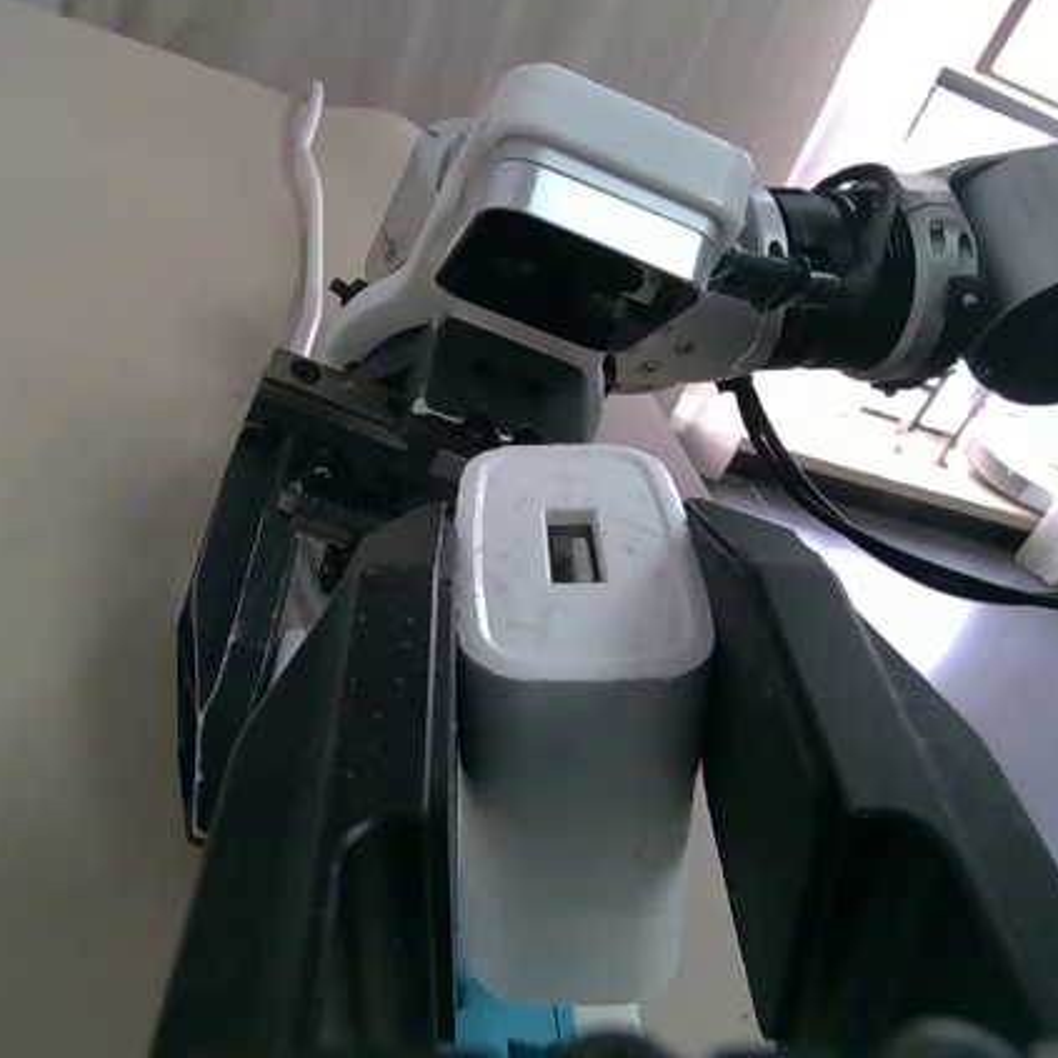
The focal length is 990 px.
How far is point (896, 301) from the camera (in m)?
0.272
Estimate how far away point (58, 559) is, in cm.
21.3
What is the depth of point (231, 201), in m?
0.432
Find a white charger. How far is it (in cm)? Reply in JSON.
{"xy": [574, 746], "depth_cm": 8.1}
